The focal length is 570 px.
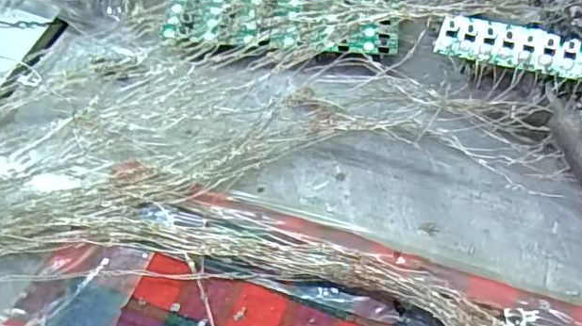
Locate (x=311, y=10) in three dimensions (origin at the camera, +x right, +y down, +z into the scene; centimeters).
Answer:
(1.3, -8.5, 32.5)

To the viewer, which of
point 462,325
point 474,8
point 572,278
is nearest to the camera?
point 462,325

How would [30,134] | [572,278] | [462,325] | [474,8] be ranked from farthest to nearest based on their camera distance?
[30,134]
[474,8]
[572,278]
[462,325]

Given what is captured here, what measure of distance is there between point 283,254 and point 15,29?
0.217m

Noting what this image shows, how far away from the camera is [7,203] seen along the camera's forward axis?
0.278 metres

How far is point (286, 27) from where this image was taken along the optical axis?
1.052 ft

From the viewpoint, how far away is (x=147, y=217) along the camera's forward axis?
267 millimetres

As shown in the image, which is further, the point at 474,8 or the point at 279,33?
the point at 279,33

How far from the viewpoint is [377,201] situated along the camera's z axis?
273 millimetres

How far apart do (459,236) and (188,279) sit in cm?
12.6

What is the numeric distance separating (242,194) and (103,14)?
147 mm

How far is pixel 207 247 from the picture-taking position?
255mm

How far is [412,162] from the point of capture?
284 mm

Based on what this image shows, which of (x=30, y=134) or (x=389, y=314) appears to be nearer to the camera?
(x=389, y=314)

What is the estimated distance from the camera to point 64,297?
0.831 ft

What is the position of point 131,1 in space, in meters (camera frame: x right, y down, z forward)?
(-0.090, -0.092, 0.340)

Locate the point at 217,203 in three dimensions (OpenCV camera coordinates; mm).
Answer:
(-34, 19, 272)

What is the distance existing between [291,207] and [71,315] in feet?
0.348

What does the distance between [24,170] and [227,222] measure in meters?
0.107

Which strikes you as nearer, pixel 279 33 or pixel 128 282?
pixel 128 282

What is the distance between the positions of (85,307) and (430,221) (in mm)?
159

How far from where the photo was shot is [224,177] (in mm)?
271

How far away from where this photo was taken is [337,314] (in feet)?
0.787
